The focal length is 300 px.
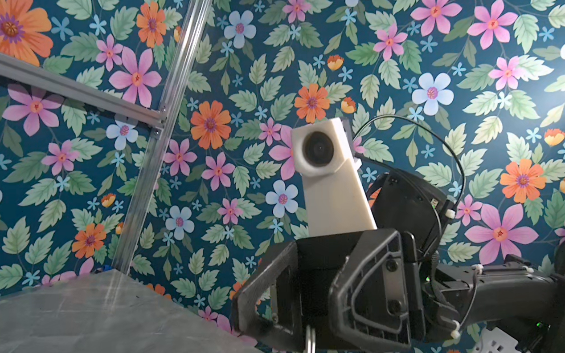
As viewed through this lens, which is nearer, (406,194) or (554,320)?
(406,194)

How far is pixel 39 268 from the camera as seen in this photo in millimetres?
678

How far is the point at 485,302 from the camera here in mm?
296

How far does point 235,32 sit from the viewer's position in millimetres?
821

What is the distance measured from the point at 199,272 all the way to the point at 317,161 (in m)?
0.713

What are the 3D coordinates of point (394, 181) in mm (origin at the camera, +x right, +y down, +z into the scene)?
(104, 5, 270)

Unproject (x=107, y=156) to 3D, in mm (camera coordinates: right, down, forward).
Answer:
(-402, -38, 752)

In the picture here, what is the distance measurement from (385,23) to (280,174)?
0.406 metres

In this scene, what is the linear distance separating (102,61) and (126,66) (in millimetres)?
57

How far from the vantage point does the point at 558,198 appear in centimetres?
57.4

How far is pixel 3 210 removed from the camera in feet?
1.942

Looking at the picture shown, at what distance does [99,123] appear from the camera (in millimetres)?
710

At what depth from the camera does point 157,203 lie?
87.0 cm

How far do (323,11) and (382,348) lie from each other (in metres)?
0.750

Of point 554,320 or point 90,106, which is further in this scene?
point 90,106

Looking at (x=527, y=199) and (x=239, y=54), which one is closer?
(x=527, y=199)

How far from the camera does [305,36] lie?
75.9 centimetres
